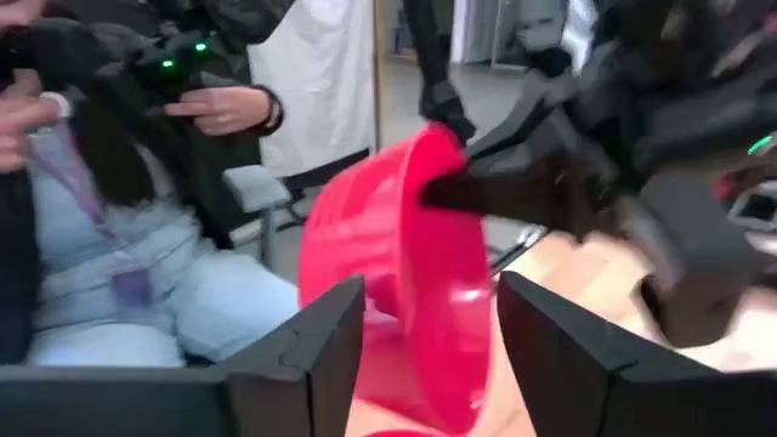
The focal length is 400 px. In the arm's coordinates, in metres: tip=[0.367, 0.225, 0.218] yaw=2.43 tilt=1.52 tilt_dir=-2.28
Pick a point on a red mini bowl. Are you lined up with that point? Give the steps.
Red mini bowl: at (393, 273)
Spot straight below the gripper: (421, 387)
Gap right in the image ≈ -0.009 m
Gap up in the image ≈ 0.012 m
Image right, in the arm's axes = (cos(yaw), sin(yaw)) = (cos(2.43), sin(2.43)) = (-0.757, 0.653)
Image up, in the arm's axes = (-sin(yaw), cos(yaw)) = (-0.653, -0.757)
Move = gap right × image right + gap up × image up = -0.009 × (-0.757, 0.653) + 0.012 × (-0.653, -0.757) = (-0.001, -0.015) m
Target = tip + move = (0.367, 0.225) + (-0.001, -0.015) = (0.366, 0.210) m
Length of the move = √((-0.001)² + (-0.015)²) = 0.015 m
Lined up (within 0.02 m)? 0.015 < 0.02, so yes
